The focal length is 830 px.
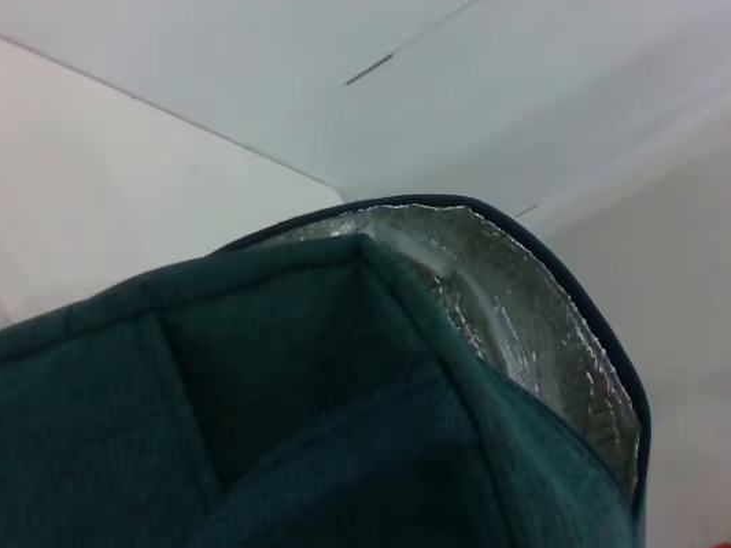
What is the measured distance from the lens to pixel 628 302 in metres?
1.458

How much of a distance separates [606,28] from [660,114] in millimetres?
360

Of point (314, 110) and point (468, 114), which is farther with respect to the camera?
point (468, 114)

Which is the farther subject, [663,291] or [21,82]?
[663,291]

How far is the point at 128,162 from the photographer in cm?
50.8

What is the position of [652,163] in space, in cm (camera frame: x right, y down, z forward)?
(43.6, -16.9, 130.0)

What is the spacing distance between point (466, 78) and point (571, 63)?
0.409 feet

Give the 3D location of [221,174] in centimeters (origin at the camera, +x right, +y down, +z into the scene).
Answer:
(-10.8, -7.5, 62.6)

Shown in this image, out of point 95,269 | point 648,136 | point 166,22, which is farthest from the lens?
point 648,136

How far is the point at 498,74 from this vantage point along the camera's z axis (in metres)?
0.753

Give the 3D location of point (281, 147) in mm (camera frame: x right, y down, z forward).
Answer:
(-72, -109, 716)

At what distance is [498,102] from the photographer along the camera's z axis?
32.11 inches

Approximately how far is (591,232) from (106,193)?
112.9cm

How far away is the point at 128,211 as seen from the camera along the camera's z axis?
1.583ft

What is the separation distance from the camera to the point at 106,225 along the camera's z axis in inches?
17.90

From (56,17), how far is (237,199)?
0.704ft

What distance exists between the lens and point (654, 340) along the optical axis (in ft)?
4.776

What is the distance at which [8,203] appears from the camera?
38.9 centimetres

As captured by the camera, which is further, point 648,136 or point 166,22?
point 648,136

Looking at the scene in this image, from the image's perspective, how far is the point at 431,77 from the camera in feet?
2.303

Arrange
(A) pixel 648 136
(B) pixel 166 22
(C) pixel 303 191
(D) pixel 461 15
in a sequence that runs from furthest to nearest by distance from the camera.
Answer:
(A) pixel 648 136 → (C) pixel 303 191 → (D) pixel 461 15 → (B) pixel 166 22

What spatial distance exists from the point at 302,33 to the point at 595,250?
1.012 metres

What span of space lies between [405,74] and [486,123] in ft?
0.657
